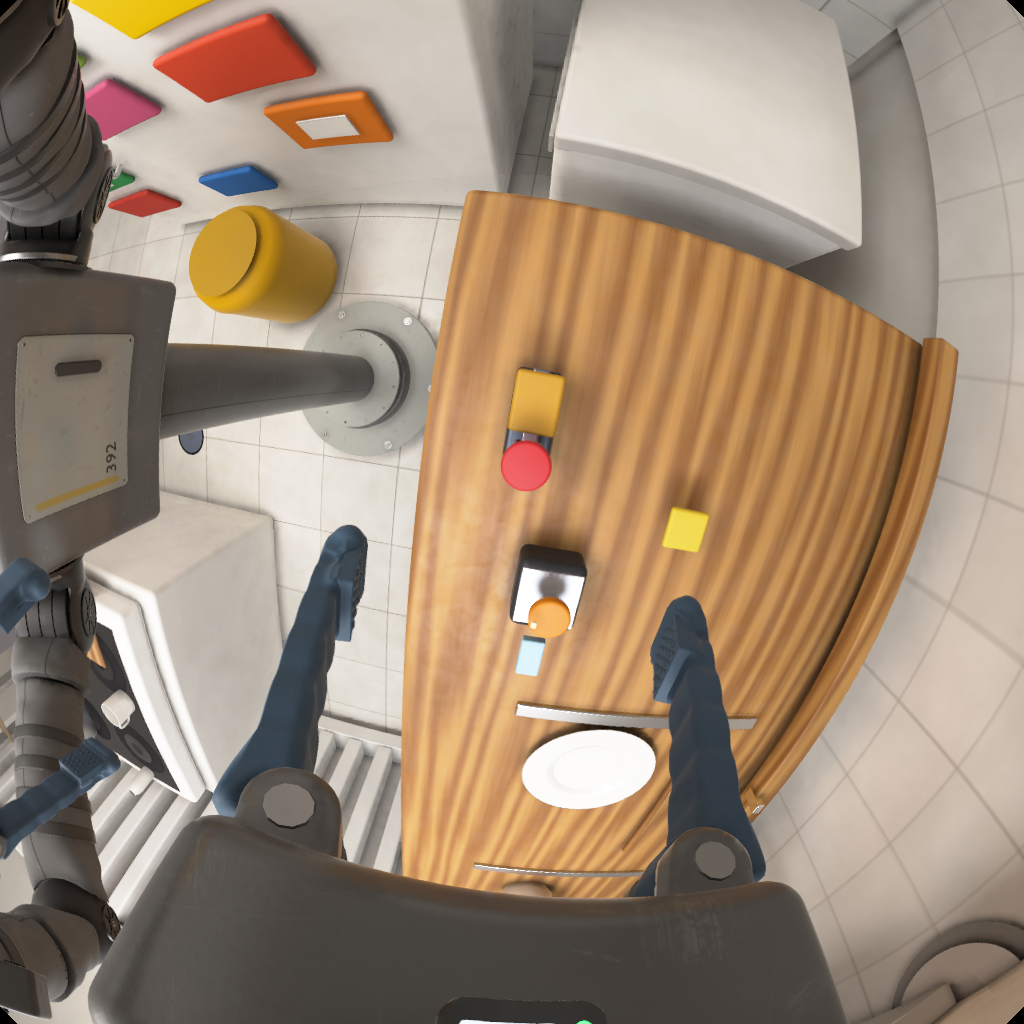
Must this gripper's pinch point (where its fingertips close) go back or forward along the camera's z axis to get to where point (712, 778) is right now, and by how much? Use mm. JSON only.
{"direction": "back", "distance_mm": 94}

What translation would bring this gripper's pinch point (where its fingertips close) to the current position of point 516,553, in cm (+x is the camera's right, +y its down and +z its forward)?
(0.5, 2.3, 42.6)

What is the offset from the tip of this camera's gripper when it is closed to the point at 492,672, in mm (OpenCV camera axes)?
(-33, 226, 490)

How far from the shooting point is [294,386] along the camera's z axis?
0.792 m

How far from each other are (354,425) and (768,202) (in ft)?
4.121

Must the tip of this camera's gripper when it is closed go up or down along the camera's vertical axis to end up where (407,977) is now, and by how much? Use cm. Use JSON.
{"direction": "down", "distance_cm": 1.7}

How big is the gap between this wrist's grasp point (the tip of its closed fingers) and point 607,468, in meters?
0.415

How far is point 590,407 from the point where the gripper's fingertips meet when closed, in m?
0.412

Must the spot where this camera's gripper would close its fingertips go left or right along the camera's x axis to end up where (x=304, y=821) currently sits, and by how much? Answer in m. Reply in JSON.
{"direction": "left", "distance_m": 0.035}

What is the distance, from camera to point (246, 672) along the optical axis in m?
1.419

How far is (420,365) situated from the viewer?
4.365ft

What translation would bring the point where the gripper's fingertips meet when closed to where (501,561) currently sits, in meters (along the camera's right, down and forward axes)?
(-0.016, 0.035, 0.430)

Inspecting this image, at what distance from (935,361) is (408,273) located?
1.461 meters

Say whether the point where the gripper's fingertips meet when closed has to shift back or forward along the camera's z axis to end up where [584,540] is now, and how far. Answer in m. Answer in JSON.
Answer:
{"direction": "forward", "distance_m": 0.416}

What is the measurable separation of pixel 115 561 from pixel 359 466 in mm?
947

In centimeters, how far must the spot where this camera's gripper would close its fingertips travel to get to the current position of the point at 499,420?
40.3

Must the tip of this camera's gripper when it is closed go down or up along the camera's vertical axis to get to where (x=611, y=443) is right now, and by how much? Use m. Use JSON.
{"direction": "up", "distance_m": 0.125}

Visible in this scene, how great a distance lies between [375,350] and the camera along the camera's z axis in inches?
48.43

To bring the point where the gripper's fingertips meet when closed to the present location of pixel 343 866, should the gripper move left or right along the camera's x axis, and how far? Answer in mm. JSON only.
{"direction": "left", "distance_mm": 24}

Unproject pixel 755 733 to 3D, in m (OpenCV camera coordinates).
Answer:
(0.499, 0.453, 0.699)
